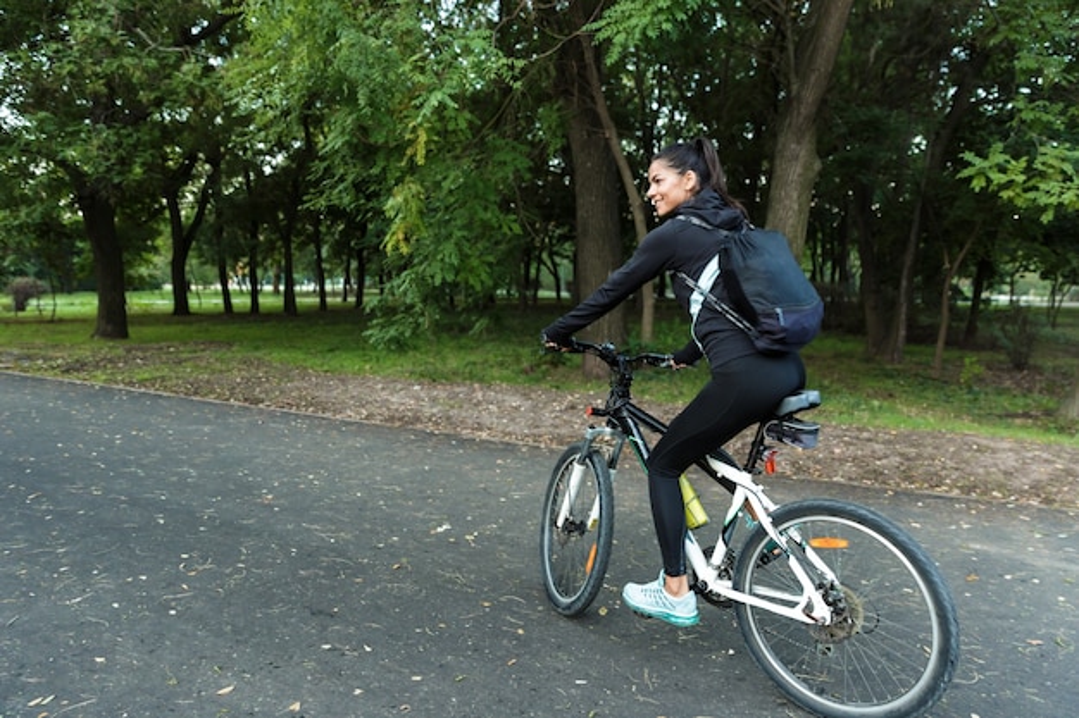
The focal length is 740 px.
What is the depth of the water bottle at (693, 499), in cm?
314.6
